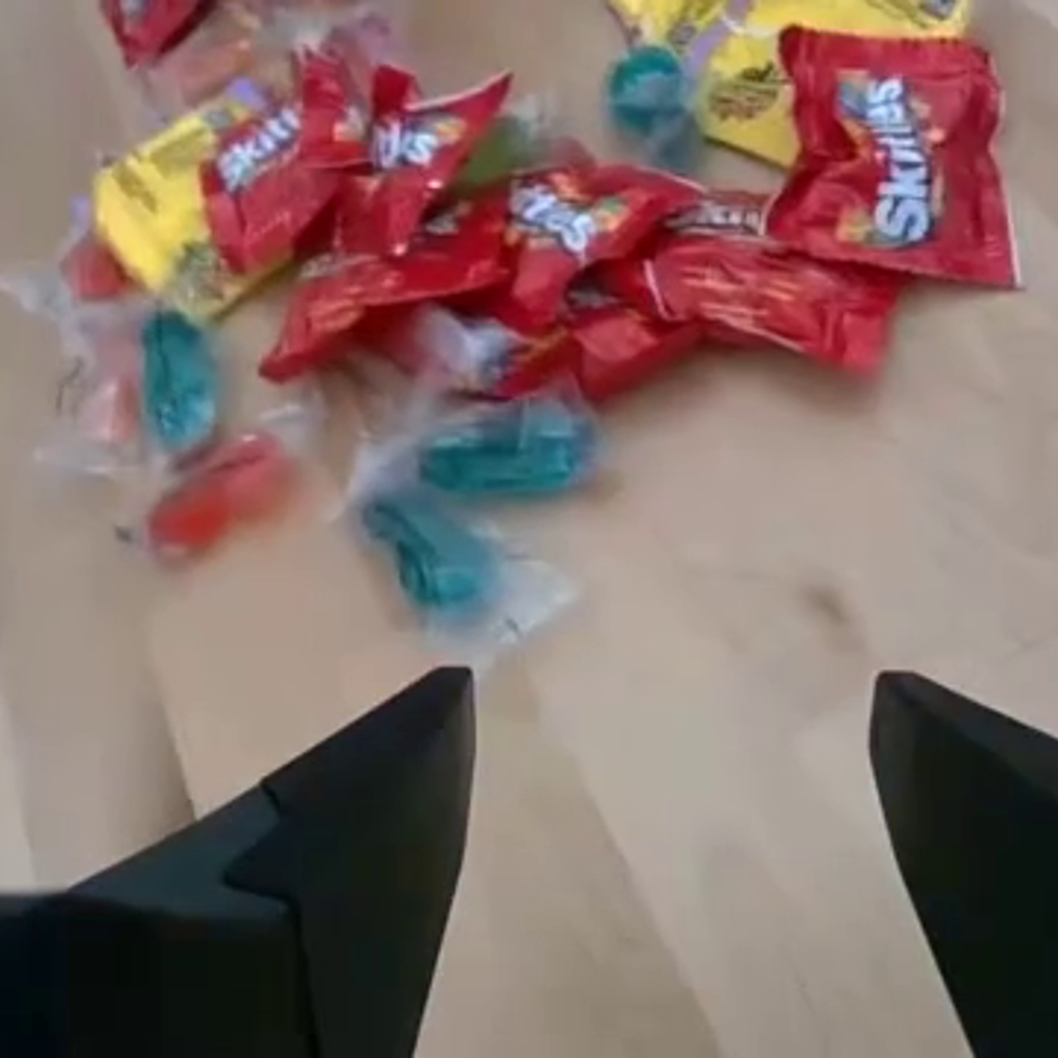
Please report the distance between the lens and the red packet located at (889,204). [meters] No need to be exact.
It's roughly 0.26 meters from the lens.
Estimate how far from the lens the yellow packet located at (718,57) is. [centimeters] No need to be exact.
It's about 31 centimeters away.
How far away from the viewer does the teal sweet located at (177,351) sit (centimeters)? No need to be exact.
Close to 30 centimeters.
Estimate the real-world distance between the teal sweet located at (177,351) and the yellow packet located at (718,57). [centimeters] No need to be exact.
Approximately 20 centimeters.
